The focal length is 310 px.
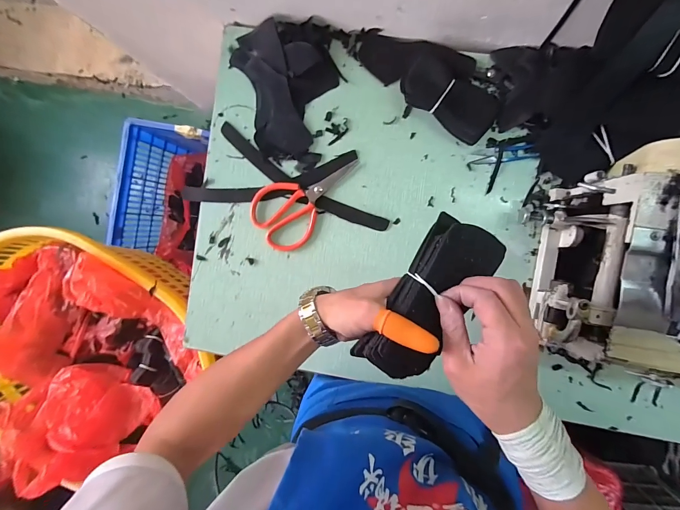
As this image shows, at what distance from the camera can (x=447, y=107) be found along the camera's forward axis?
458 millimetres

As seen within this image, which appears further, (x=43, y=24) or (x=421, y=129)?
(x=43, y=24)

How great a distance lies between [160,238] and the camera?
105.9cm

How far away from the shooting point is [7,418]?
2.095 ft

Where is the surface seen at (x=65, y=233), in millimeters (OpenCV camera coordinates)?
(-557, -44, 636)

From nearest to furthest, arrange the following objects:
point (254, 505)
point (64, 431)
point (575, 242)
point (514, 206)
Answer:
point (254, 505) → point (575, 242) → point (514, 206) → point (64, 431)

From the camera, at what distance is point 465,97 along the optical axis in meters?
0.45

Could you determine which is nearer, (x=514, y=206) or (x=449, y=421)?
(x=449, y=421)

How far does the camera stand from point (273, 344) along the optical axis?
1.014 ft

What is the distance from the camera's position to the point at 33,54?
4.126 ft

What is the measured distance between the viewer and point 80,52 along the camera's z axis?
1.27 meters

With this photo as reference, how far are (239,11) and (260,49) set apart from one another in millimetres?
58

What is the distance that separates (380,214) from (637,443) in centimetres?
144.1

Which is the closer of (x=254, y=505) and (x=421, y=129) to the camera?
(x=254, y=505)

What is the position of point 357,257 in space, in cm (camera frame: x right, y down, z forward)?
(2.9, 0.4, 50.9)

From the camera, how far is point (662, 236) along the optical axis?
13.11 inches

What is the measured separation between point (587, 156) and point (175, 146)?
111.8 centimetres

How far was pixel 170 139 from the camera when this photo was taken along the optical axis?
1.03 m

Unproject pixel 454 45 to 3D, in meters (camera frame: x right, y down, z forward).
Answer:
(0.173, -0.315, 0.472)

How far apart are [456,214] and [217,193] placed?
388 mm

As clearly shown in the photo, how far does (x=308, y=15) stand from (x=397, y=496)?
0.60 m

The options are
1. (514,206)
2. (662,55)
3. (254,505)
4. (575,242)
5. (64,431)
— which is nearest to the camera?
(254,505)

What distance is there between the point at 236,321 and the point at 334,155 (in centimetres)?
31.9
